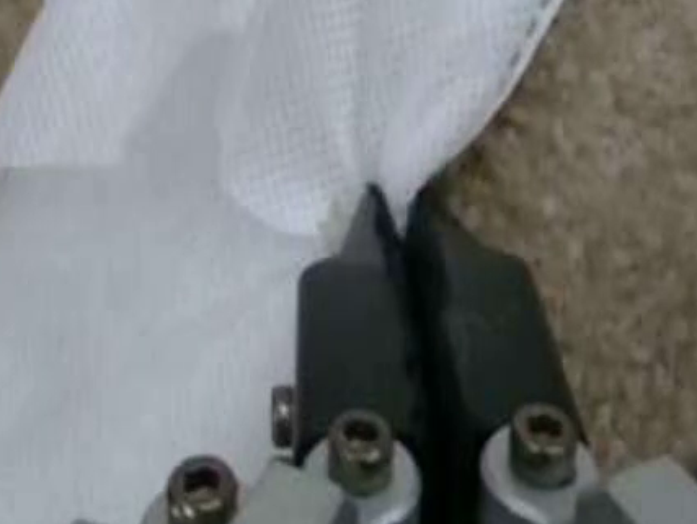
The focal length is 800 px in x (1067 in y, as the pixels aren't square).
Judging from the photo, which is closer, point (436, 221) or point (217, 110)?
point (436, 221)

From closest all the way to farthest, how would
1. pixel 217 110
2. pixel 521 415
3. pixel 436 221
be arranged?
pixel 521 415 < pixel 436 221 < pixel 217 110

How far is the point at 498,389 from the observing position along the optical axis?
0.318 ft

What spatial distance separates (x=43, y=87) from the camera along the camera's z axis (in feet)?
0.590

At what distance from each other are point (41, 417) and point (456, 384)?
0.096 metres

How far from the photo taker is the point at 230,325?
0.148 m

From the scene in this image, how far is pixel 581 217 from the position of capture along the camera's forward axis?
0.135 meters

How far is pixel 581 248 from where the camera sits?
0.134m

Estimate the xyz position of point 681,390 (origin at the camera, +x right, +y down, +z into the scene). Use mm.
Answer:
(51, 15, 123)

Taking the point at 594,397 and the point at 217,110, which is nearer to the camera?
the point at 594,397

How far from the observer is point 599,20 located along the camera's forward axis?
0.467 ft

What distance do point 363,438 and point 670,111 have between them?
0.075 m

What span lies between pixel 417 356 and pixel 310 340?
1.4 cm

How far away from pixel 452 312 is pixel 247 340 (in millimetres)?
51

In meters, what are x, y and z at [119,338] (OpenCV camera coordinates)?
(-0.045, 0.012, 0.156)

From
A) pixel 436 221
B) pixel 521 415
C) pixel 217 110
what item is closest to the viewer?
pixel 521 415

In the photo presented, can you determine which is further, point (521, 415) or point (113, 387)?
point (113, 387)

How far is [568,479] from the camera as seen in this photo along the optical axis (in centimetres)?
8.8

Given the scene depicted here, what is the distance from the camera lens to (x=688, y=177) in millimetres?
130

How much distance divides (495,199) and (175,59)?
7.3 cm

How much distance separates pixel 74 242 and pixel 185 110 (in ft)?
0.106

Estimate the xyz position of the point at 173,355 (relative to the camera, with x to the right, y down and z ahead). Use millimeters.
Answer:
(-33, 13, 151)

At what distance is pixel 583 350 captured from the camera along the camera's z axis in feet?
0.425
